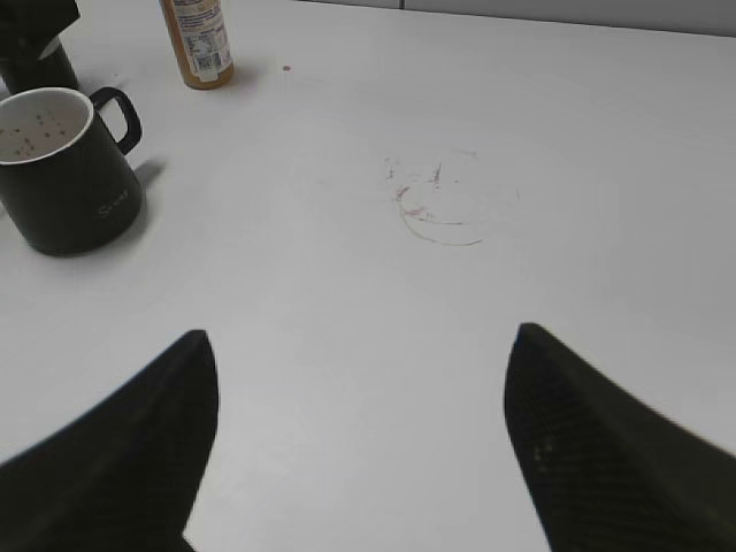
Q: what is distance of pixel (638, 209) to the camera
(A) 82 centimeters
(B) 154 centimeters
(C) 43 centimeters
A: (C)
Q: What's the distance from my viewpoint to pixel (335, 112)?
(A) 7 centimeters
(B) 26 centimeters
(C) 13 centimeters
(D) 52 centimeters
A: (D)
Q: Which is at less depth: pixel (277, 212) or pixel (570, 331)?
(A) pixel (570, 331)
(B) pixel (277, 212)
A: (A)
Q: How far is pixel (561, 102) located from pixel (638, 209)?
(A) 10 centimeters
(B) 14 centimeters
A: (B)
